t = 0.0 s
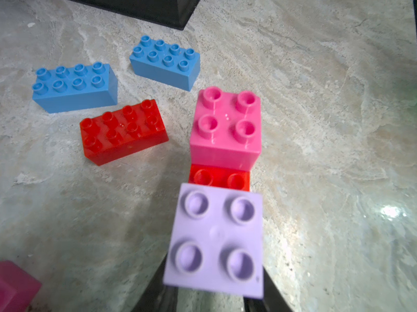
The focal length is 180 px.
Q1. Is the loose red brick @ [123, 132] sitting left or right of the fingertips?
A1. left

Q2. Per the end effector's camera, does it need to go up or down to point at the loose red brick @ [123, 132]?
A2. up

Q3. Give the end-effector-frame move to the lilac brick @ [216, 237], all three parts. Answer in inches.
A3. right: 0.1 inches, up: 1.6 inches, back: 0.9 inches

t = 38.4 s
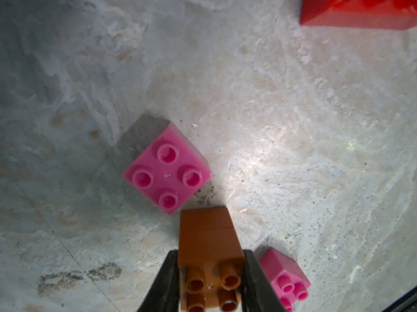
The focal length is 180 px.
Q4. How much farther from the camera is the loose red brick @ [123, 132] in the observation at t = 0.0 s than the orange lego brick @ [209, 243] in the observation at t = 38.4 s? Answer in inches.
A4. 2.2 inches

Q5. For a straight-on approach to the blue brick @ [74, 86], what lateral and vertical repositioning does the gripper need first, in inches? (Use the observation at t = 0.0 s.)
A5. left: 4.6 inches, up: 2.8 inches

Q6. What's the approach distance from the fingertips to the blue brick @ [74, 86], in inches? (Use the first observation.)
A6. roughly 3.9 inches

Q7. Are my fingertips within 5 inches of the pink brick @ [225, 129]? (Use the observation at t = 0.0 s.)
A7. yep

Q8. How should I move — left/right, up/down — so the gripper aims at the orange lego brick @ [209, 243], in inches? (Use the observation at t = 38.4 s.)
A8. right: 0.0 inches, up: 0.6 inches

